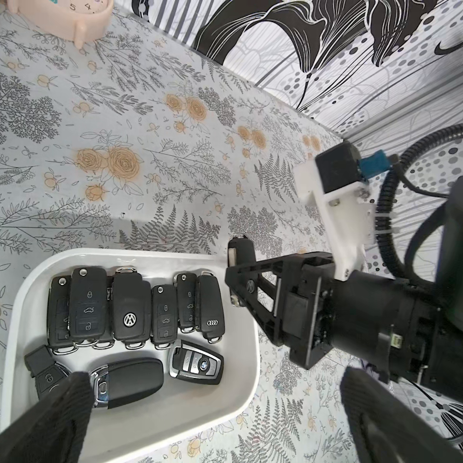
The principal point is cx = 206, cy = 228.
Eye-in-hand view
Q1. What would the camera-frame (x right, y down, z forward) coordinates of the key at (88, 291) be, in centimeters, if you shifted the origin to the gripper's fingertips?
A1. (-12.1, 0.4, 16.0)

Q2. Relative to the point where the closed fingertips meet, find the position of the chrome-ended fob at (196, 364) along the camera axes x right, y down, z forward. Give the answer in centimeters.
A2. (-1.9, 10.1, 22.6)

